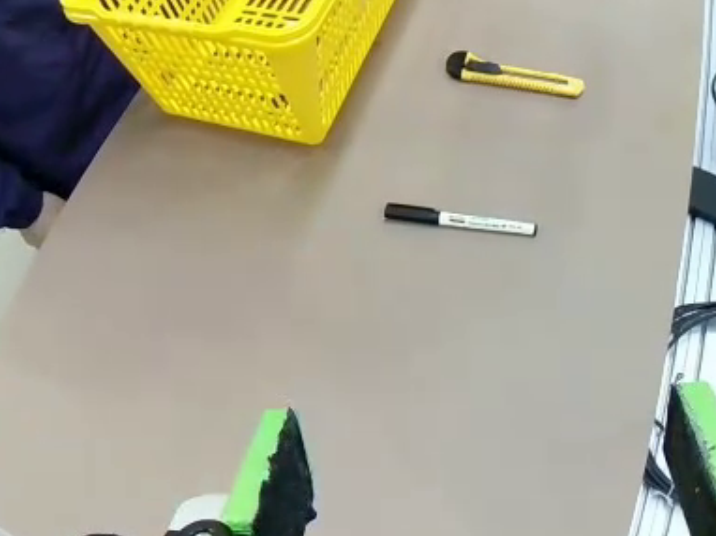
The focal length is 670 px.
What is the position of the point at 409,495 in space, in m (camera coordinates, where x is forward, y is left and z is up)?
(0.503, -0.037, -0.176)

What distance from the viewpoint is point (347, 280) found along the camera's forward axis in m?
0.59

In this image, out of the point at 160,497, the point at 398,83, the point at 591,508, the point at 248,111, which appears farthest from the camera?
the point at 398,83

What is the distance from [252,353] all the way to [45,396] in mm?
203

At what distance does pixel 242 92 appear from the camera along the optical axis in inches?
23.32

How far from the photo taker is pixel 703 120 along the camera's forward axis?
0.80 m

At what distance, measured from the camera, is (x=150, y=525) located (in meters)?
0.51

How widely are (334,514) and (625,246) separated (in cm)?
34.1

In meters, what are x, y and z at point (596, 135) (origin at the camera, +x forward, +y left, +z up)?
(0.628, -0.234, 0.130)

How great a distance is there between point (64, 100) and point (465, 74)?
445 mm

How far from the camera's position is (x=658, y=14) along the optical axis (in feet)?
2.28

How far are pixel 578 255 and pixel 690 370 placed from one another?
23.0cm

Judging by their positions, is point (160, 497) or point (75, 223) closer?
point (160, 497)

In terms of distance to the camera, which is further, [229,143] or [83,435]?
[229,143]

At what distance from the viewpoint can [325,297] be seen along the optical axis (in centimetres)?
58.8

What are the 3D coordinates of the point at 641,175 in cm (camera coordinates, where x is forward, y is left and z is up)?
(60.2, -27.1, 8.8)

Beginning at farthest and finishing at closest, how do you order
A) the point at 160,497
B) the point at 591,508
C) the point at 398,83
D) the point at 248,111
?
the point at 398,83
the point at 248,111
the point at 160,497
the point at 591,508

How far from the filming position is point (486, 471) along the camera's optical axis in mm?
504

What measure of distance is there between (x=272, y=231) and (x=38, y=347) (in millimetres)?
253

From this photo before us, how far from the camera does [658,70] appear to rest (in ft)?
2.15

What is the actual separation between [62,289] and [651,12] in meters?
0.71

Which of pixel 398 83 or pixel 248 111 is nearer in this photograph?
pixel 248 111

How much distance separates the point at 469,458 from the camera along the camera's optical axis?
1.674 ft
